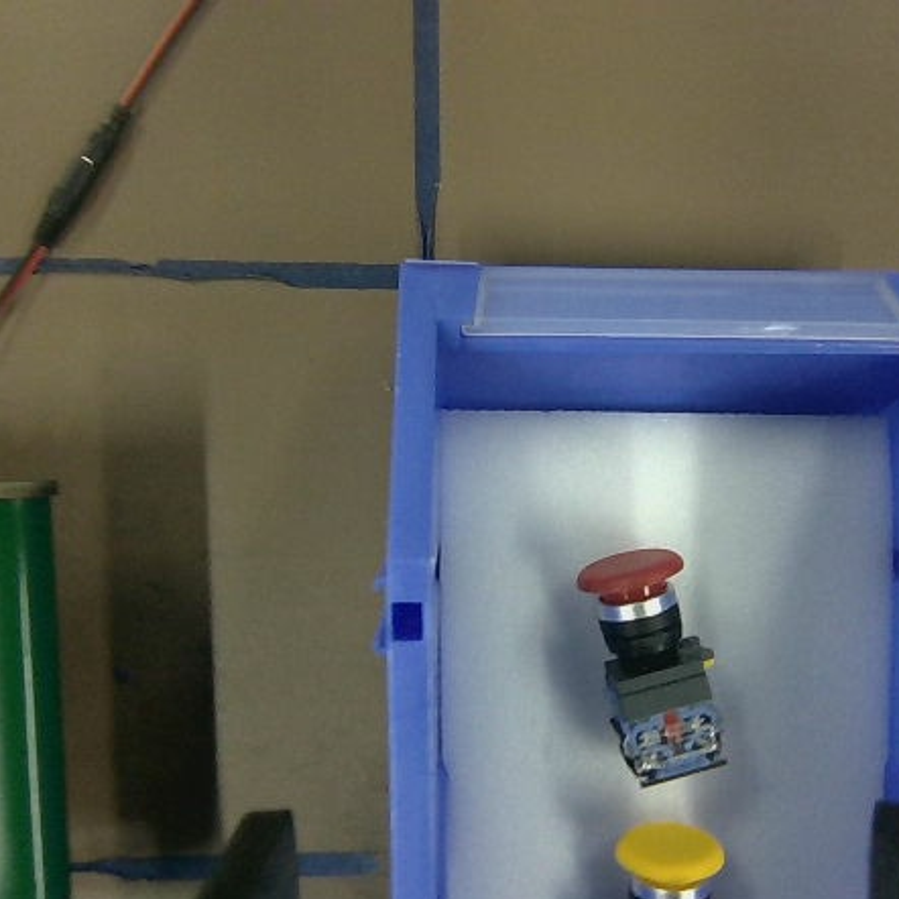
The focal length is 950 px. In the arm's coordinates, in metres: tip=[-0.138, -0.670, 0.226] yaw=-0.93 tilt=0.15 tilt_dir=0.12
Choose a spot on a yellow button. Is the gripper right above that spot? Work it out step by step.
Yellow button: pixel (670, 855)
Spot straight below the gripper: (504, 647)
Offset right in the image ≈ 0.057 m
Offset up in the image ≈ -0.074 m
Image right, in the arm's axes = (cos(yaw), sin(yaw)) = (cos(-0.93), sin(-0.93)) = (0.598, -0.802)
Image up, in the arm's axes = (-sin(yaw), cos(yaw)) = (0.802, 0.598)
Move = offset right × image right + offset up × image up = 0.057 × (0.598, -0.802) + (-0.074) × (0.802, 0.598) = (-0.025, -0.090) m
Target = tip + move = (-0.138, -0.670) + (-0.025, -0.090) = (-0.163, -0.760) m
Distance to move = √((-0.025)² + (-0.090)²) = 0.093 m
Lined up (within 0.02 m)? 0.093 ≥ 0.02, so no
